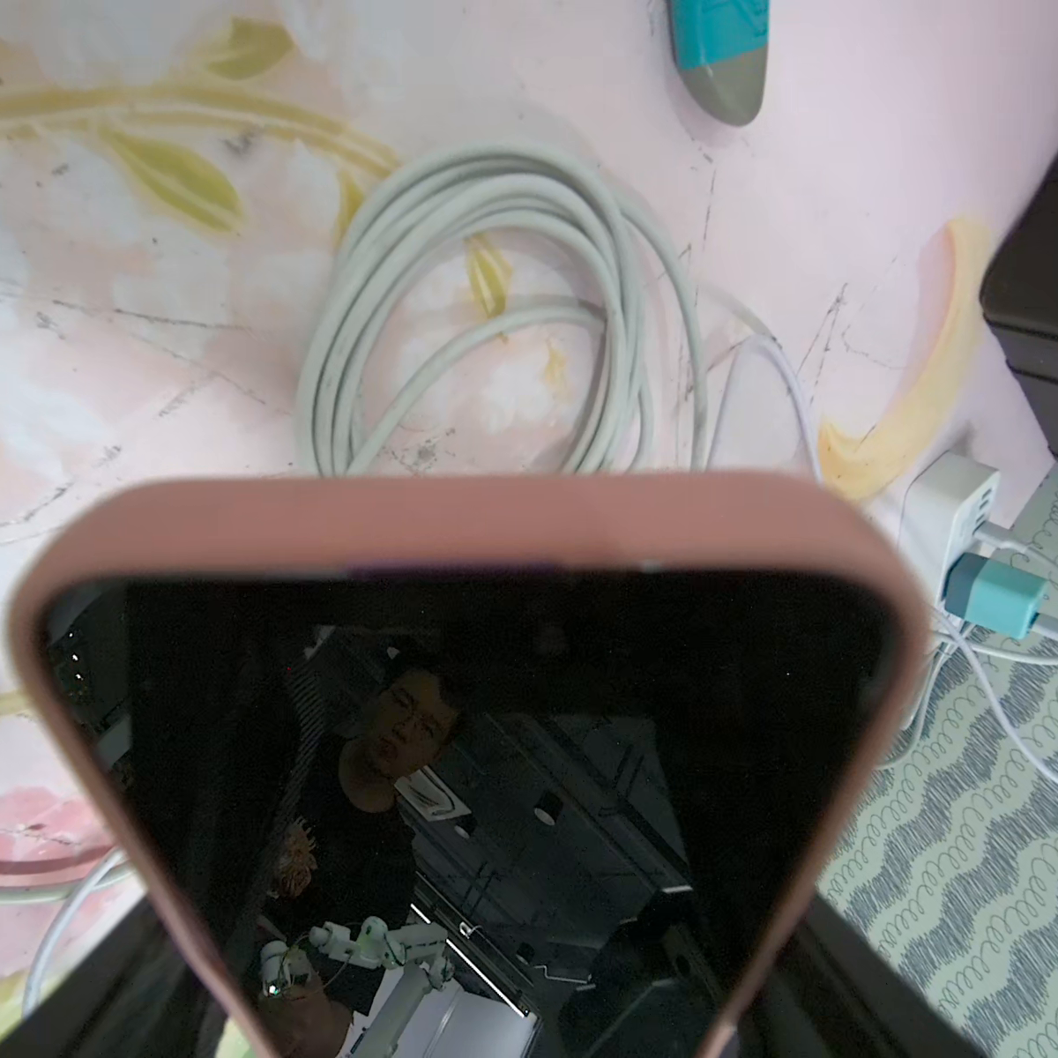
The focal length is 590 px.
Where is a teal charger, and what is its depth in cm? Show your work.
Pixel: (993, 596)
Opposite edges: (983, 628), (1003, 563)
Size in pixels = √((1003 − 983)² + (628 − 563)²) = 68 px
True size ≈ 4.5 cm
Distance = focal length × true size / size in pixels = 590 × 4.5 / 68 = 39.0 cm
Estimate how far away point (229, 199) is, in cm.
14.2
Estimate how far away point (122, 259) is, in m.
0.14
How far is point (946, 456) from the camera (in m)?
0.41
